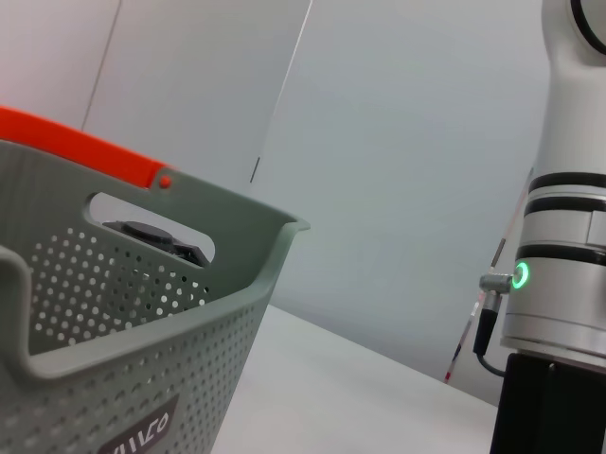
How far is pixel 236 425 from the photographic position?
490mm

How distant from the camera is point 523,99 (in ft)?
2.697

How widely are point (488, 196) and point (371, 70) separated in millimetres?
255

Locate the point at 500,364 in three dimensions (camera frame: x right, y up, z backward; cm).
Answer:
(29.6, -19.5, -84.6)

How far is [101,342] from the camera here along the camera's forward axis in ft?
0.605

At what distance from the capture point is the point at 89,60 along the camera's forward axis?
3.096 feet

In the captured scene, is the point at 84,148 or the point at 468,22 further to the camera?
the point at 468,22

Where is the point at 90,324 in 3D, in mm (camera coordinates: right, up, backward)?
(-160, -73, -451)

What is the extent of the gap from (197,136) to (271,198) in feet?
0.511

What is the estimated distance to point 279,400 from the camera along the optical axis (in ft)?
1.859

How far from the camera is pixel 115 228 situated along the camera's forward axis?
518 millimetres

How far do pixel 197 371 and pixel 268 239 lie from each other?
144mm

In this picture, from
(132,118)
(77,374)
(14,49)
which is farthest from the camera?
(132,118)

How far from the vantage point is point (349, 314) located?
90.7cm

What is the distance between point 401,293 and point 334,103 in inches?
12.22

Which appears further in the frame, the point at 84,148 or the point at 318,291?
the point at 318,291

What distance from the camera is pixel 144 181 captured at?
443 mm

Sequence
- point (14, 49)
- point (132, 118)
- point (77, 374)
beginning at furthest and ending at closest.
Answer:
1. point (132, 118)
2. point (14, 49)
3. point (77, 374)

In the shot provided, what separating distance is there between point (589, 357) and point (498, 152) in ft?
1.894

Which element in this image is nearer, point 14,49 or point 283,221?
point 283,221

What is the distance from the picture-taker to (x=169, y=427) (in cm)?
26.9

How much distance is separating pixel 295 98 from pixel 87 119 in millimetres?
363

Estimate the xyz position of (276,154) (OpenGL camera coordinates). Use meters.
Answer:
(-0.033, 0.123, -0.921)
